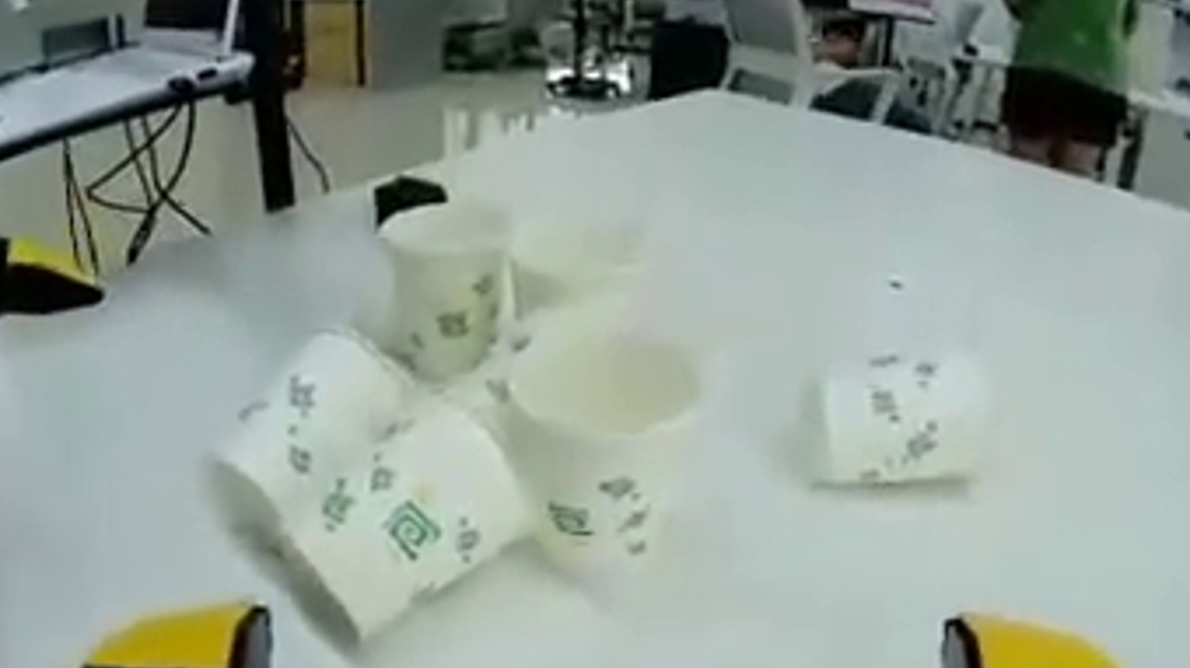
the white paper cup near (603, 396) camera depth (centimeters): 29
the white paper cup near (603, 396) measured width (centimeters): 6
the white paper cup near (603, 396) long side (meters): 0.10
